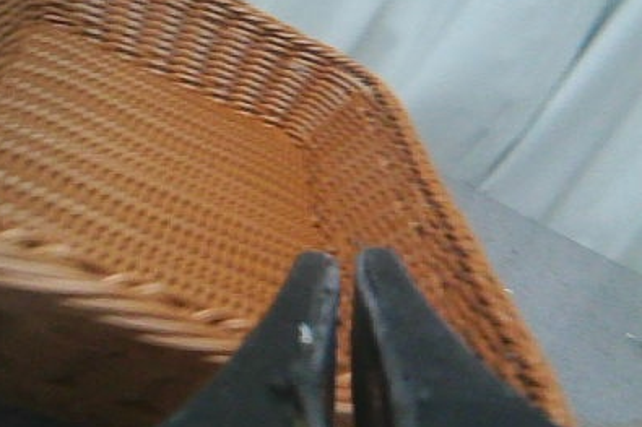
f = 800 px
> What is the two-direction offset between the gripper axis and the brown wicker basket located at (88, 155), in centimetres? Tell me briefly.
Shift 10.5 cm left and 6.2 cm down.
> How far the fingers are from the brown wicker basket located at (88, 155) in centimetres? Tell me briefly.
The gap is 24.8 cm.
